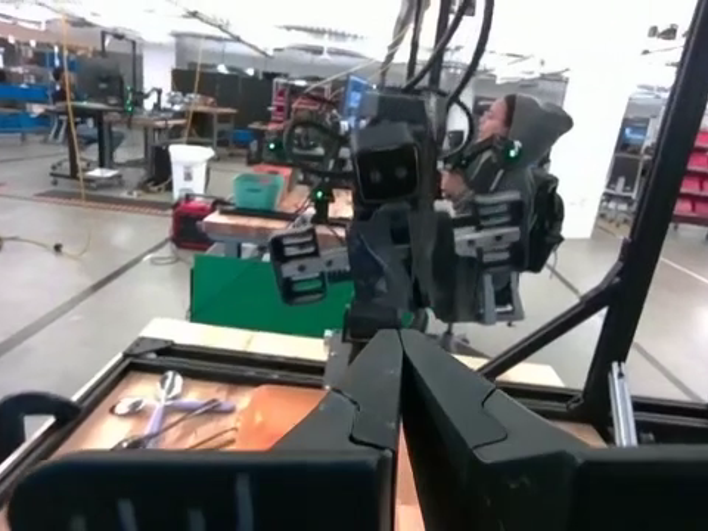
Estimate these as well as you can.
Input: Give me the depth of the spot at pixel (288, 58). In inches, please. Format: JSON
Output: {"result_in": 194.5}
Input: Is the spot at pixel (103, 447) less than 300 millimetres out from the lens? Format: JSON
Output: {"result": false}
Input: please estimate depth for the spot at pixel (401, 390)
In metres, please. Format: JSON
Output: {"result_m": 0.082}
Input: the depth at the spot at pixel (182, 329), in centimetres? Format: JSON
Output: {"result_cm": 86.7}
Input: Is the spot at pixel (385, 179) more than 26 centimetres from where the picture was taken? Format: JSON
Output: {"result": true}
